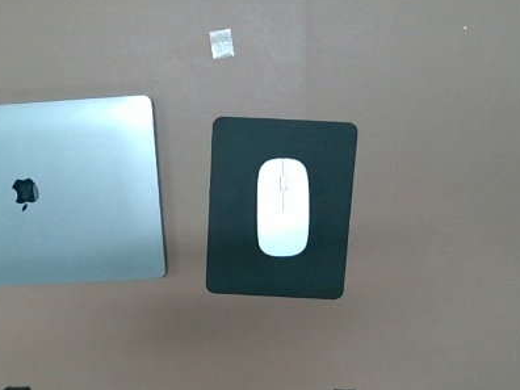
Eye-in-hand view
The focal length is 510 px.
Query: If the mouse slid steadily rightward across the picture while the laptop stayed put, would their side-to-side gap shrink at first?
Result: no
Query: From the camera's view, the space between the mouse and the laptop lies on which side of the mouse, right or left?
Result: left
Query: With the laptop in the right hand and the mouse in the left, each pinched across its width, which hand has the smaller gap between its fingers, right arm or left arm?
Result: left arm
